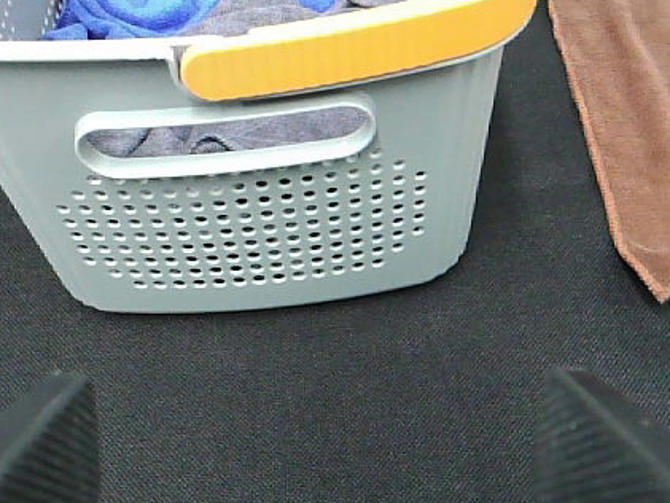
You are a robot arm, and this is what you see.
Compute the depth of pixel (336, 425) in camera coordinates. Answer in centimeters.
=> About 39.2 centimeters
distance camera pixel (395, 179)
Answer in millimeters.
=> About 360 millimeters
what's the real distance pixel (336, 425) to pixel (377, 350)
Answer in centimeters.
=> About 4.7 centimeters
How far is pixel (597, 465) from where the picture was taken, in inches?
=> About 4.0 inches
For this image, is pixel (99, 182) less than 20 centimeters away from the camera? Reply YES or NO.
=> NO
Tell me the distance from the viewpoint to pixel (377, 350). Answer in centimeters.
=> About 41.7 centimeters
